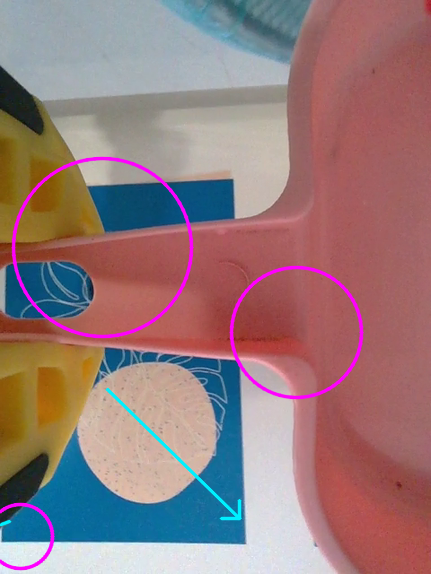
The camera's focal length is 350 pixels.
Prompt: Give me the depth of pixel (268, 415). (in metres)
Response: Roughly 0.586 m.

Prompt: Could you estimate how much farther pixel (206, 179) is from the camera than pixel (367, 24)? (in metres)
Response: Roughly 0.553 m.

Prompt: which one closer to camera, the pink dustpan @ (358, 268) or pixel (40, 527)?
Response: The pink dustpan @ (358, 268).

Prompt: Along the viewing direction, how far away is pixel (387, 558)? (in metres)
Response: Roughly 0.075 m.

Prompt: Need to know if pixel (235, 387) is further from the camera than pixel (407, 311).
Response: Yes.

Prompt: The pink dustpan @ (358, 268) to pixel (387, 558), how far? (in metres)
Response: Roughly 0.064 m.

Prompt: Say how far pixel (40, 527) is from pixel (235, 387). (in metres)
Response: Roughly 0.408 m.

